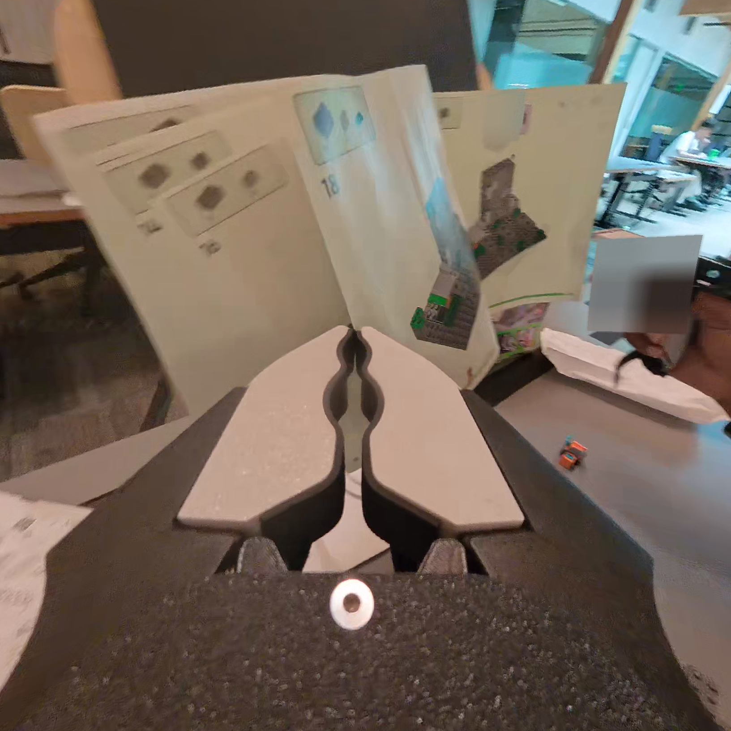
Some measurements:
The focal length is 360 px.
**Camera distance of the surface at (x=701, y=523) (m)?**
Estimated at 0.398 m.

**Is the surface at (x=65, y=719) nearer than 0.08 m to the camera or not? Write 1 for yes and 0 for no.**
1

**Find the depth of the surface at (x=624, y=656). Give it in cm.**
Somewhere near 5.0 cm.

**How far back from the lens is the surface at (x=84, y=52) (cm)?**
14.0 cm or so.

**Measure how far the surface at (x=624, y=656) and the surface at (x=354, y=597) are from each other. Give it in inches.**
That's roughly 1.4 in.

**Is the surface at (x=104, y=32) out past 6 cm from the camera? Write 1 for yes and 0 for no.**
1

